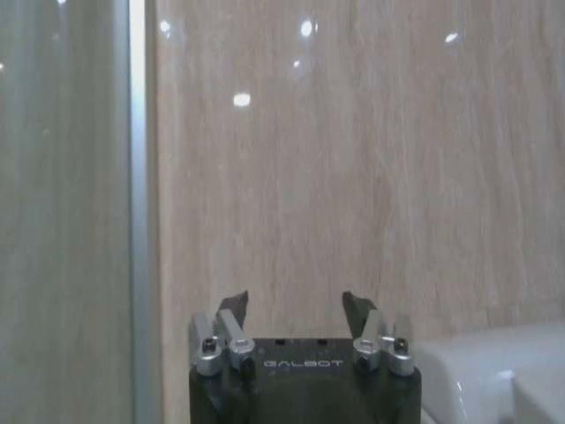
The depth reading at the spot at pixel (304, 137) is 48 cm.
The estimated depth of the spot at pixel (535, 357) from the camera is 30 cm.
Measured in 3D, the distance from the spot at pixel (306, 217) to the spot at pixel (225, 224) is 13 cm.
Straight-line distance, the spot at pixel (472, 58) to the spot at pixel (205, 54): 48 cm.
